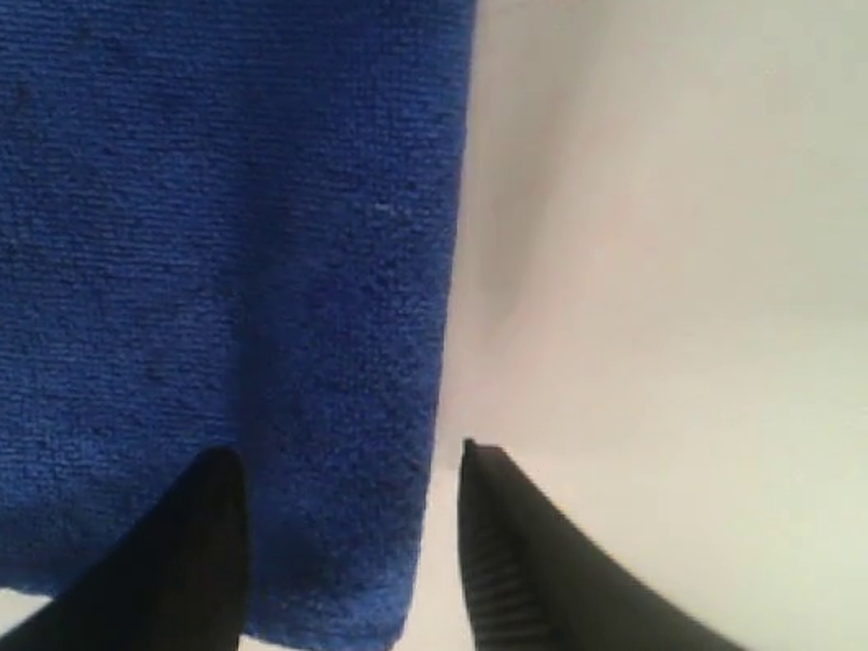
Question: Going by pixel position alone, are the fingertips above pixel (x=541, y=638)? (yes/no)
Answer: yes

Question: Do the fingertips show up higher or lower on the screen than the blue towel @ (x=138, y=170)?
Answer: lower

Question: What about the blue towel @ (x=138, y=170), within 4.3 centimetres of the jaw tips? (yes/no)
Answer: no

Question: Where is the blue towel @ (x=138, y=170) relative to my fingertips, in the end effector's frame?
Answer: left by 3.3 centimetres / up by 4.5 centimetres / forward by 2.5 centimetres

